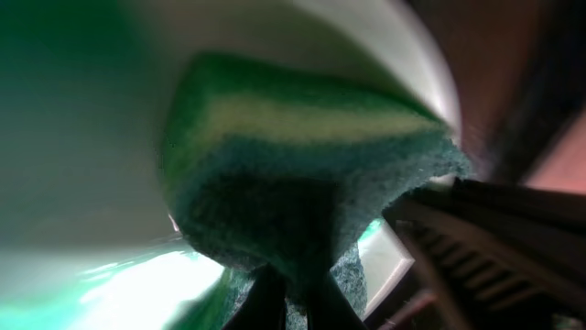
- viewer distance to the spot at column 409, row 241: 112 millimetres
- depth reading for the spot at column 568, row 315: 85 millimetres
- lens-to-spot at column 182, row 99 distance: 93 millimetres
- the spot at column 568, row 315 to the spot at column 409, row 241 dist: 47 millimetres
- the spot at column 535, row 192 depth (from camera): 96 millimetres
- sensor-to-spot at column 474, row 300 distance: 108 millimetres
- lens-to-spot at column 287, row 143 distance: 97 millimetres
